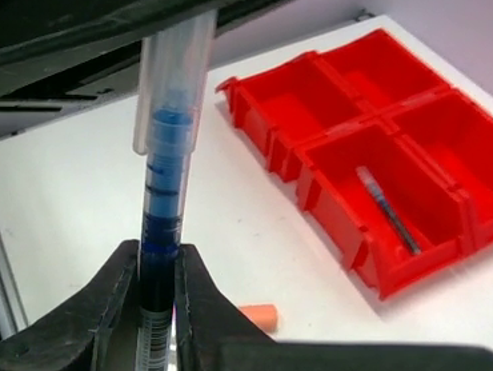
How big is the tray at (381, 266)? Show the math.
Physical size ≈ 31.0 cm
Edges: (318, 54), (476, 252)
Size in pixels = sqrt((476 - 318)^2 + (252 - 54)^2) = 253 px
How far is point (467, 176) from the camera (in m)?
0.65
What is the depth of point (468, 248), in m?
0.55
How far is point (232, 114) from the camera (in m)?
0.70
